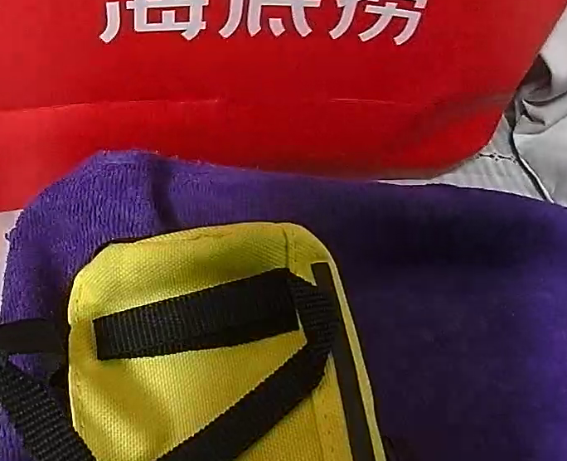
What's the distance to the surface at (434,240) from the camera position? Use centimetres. Close to 18.3 centimetres.
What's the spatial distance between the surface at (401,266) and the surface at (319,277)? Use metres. 0.071 metres or so.
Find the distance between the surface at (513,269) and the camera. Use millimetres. Approximately 199 millimetres.
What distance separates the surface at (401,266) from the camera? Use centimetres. Close to 18.6 centimetres.
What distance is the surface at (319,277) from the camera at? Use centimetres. The depth is 12.4 centimetres.
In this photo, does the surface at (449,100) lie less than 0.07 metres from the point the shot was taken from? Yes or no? No.
